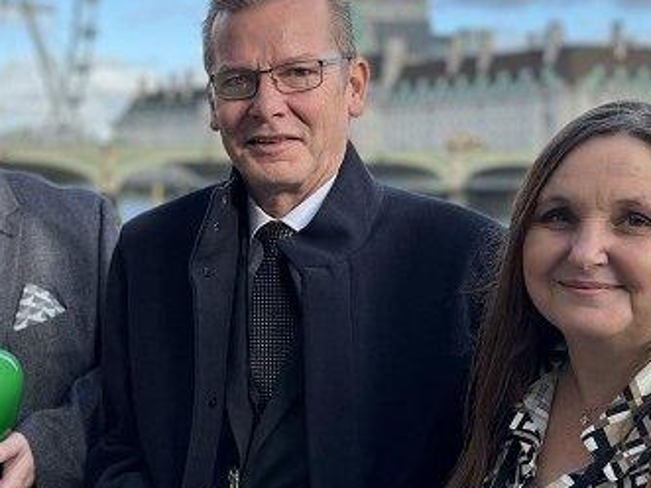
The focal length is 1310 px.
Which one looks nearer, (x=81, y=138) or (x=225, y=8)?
(x=225, y=8)

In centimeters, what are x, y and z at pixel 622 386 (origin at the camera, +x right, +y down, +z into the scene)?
(34, 17, 161)

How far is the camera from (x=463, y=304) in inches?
75.6

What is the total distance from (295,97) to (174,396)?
48 centimetres

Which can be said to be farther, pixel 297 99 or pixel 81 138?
pixel 81 138

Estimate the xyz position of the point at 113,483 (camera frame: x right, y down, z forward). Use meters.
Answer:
(-0.32, 0.36, 1.96)

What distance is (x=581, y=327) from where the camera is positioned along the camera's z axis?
5.14 ft

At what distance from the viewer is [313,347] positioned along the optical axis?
182 cm

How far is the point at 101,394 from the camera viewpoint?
217 cm

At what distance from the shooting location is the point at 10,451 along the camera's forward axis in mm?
1936

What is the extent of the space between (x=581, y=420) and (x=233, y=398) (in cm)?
49

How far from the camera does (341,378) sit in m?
1.82

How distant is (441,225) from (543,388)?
34 cm

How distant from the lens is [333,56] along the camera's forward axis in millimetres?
1882

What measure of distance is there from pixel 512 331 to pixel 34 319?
0.85 m

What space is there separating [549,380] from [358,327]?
280 millimetres

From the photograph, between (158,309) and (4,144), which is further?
(4,144)

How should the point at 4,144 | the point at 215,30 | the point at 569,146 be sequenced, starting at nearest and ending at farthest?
the point at 569,146 < the point at 215,30 < the point at 4,144

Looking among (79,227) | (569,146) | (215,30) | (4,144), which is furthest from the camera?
(4,144)

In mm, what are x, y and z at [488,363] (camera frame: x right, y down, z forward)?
(205, 154, 1737)

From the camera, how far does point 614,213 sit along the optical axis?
1.57 m

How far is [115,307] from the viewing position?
6.85ft

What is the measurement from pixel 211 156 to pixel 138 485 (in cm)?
4208
